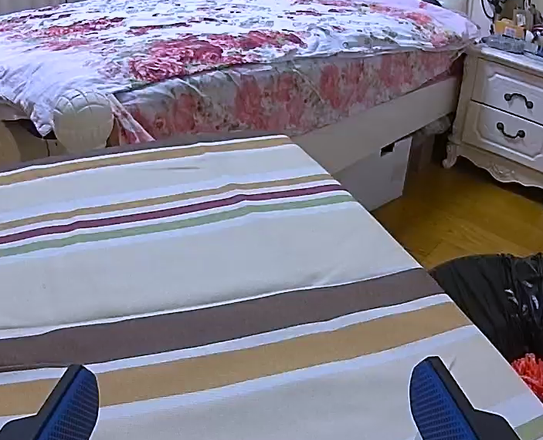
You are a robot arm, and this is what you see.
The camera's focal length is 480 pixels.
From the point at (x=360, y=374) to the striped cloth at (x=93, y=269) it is 188 millimeters.
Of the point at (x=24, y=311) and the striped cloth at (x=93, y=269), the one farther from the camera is the striped cloth at (x=93, y=269).
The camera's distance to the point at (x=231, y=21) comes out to 1251 millimeters.
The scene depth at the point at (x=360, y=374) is 240 millimeters.
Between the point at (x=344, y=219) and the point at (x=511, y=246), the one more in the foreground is the point at (x=344, y=219).
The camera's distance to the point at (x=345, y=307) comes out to 283 millimeters.
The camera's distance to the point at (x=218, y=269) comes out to 311 millimeters.
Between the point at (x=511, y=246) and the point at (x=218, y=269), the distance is 1459 millimeters.
